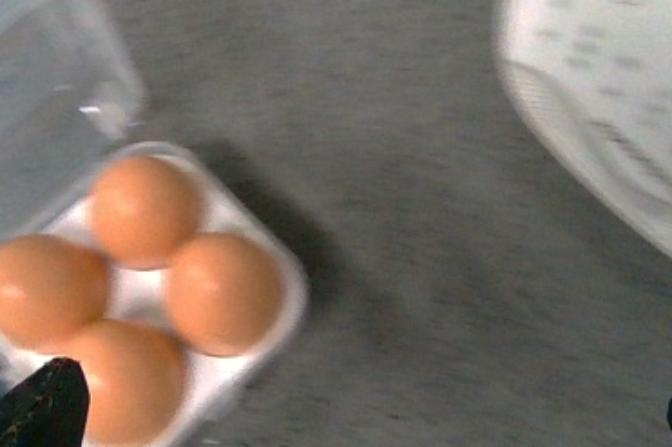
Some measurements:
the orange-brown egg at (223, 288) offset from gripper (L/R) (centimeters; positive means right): -3.5
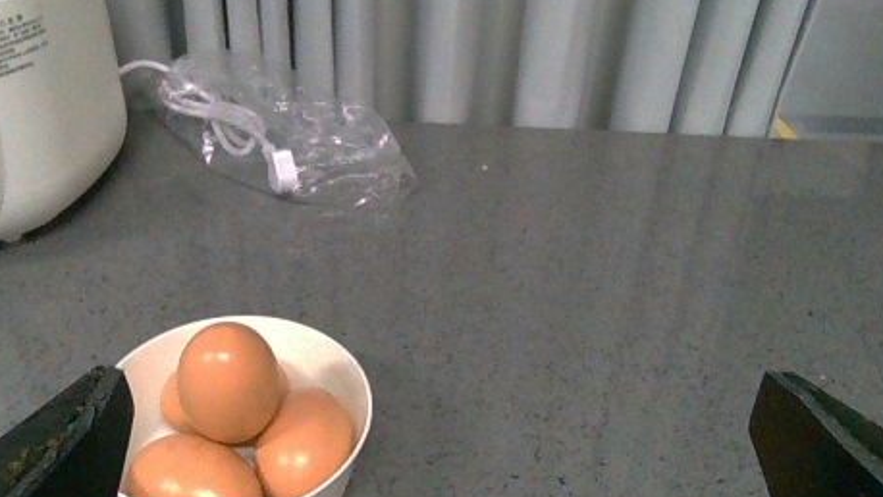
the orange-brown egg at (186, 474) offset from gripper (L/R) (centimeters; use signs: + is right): -7.9
